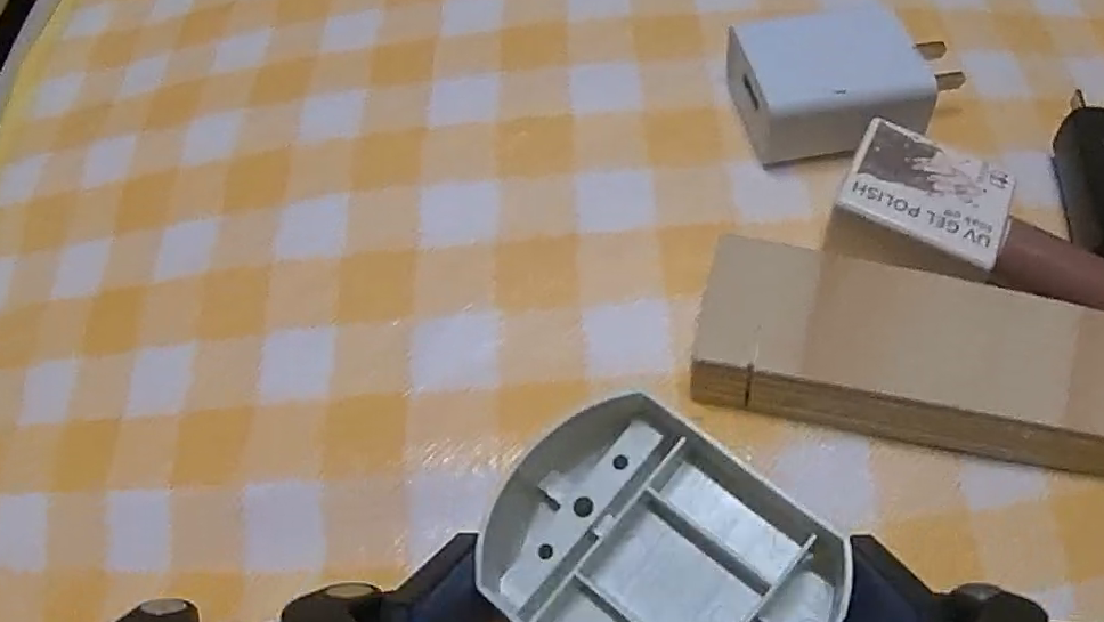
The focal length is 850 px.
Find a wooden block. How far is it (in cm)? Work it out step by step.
Location: (822, 338)
Edges: (955, 449), (986, 285)
Apparent span = sqrt((986 - 955)^2 + (449 - 285)^2) = 167 px
Physical span ≈ 3.6 cm
Depth = focal length * physical span / apparent span = 850 * 3.6 / 167 = 18.3 cm
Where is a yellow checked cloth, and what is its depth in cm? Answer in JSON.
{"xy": [315, 219], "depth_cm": 21.0}
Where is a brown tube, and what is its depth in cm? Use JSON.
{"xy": [1038, 260], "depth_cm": 18.8}
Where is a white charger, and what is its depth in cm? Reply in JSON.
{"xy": [810, 80], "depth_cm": 20.3}
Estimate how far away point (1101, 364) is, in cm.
16.9
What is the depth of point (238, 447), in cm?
18.1
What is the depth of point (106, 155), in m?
0.224
